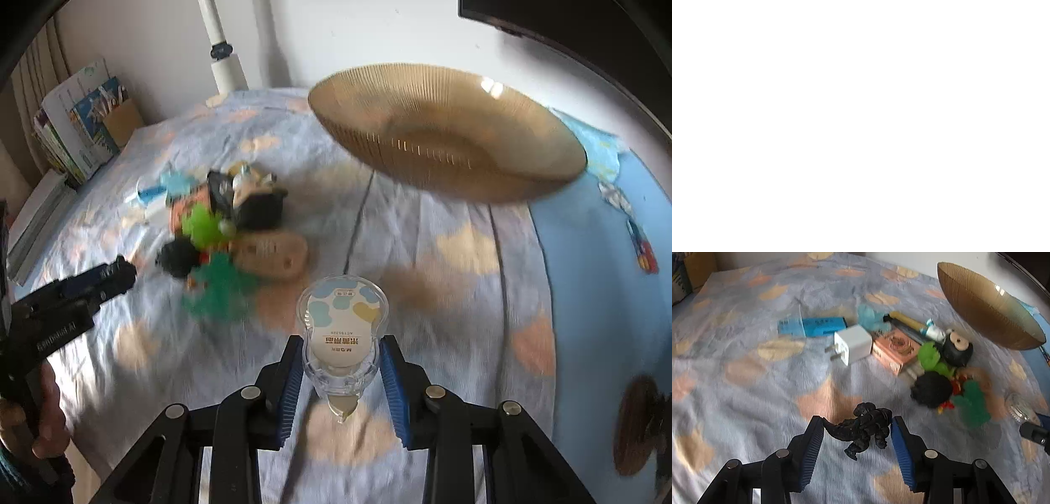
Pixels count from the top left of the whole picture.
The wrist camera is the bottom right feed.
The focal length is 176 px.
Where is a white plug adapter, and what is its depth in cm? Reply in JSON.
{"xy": [853, 349], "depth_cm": 15.7}
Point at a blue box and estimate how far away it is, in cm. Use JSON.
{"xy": [817, 326], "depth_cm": 18.3}
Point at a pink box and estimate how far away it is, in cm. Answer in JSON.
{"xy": [896, 351], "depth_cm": 16.3}
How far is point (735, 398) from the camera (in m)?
0.134
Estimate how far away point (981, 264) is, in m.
0.308
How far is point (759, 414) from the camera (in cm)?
12.9
